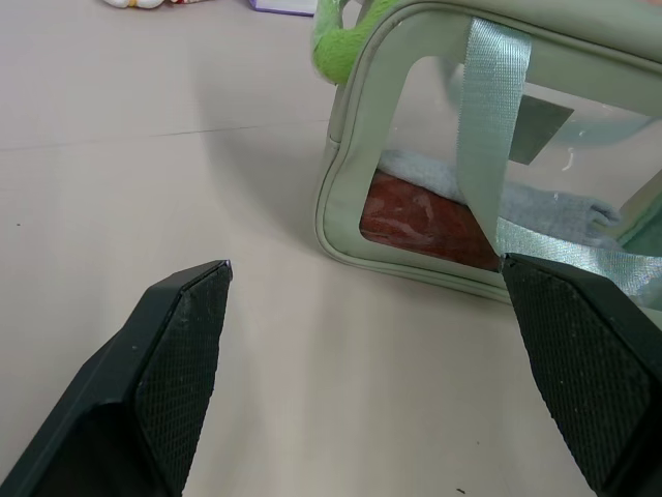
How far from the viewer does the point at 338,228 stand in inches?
8.95

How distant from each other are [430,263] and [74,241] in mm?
189

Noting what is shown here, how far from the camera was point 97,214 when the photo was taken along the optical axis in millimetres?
214

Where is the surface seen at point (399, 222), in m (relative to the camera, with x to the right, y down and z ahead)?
(0.038, -0.016, 0.230)

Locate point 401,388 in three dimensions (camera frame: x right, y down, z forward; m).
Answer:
(0.033, 0.065, 0.192)

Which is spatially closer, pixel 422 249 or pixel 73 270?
pixel 73 270

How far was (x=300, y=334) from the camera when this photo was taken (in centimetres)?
19.9

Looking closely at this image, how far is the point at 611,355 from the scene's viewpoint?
0.06 meters

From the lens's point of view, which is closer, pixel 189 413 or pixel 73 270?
pixel 189 413

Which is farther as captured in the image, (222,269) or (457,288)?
(457,288)

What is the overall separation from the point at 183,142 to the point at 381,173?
14.0 cm

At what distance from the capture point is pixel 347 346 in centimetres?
20.2

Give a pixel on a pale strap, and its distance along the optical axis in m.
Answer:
(487, 125), 0.155 m

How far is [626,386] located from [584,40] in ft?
0.47

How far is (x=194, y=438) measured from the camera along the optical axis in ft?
0.25

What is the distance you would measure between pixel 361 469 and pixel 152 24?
41.8 cm

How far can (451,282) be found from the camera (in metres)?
0.24

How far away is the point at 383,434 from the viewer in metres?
0.17
